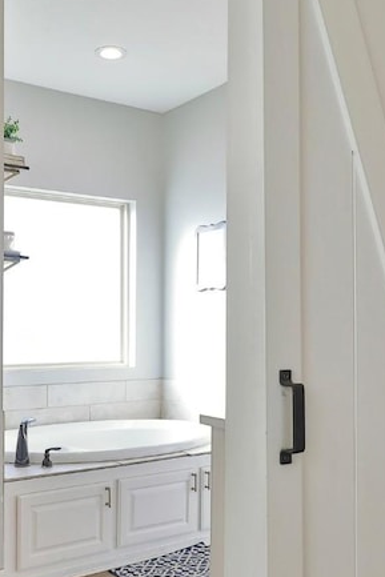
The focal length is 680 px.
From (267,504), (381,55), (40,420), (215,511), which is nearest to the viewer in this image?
(267,504)

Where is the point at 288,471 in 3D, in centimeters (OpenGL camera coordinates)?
(18, -35, -127)

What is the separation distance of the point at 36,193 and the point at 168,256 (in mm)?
1064

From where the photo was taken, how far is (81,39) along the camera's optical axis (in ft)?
12.8

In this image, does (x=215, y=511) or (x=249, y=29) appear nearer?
(x=249, y=29)

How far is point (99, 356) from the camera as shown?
15.9 ft

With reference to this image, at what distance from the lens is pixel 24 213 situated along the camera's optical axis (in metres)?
4.58

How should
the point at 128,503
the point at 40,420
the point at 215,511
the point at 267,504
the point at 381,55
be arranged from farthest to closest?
the point at 40,420 → the point at 128,503 → the point at 215,511 → the point at 381,55 → the point at 267,504

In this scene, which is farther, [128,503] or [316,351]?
[128,503]

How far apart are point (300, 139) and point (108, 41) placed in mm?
2871

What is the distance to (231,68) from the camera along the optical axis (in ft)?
4.60

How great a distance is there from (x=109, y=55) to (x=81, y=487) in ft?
8.11

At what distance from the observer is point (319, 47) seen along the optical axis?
142 centimetres

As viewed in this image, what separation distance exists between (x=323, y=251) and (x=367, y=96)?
0.35 meters

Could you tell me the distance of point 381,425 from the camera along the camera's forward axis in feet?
4.77

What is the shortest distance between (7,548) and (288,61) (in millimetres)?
2604

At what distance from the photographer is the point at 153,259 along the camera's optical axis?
201 inches

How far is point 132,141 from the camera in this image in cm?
505

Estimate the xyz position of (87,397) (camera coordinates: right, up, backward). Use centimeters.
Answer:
(-73, -76, -462)

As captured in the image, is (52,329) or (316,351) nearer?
(316,351)

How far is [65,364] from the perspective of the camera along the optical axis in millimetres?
4614

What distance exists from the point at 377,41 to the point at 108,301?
3.61m

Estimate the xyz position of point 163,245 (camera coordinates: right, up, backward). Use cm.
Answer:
(-23, 30, -514)
